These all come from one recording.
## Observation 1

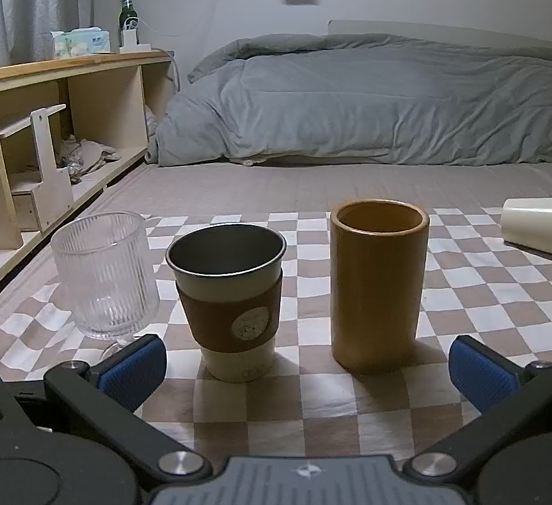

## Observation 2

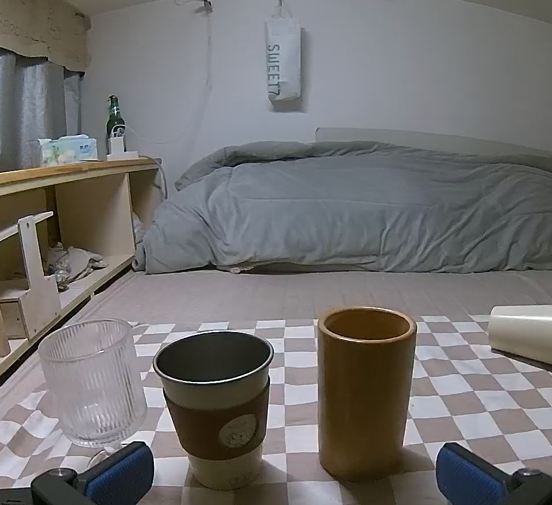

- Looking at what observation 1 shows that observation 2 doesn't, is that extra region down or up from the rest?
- Down
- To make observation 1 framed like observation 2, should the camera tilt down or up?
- Up
